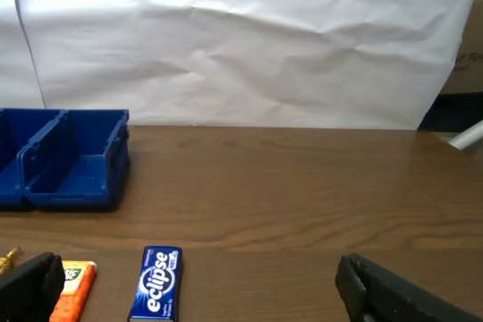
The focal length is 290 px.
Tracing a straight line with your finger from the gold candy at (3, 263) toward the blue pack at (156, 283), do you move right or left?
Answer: right
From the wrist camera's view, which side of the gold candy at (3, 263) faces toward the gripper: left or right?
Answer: right
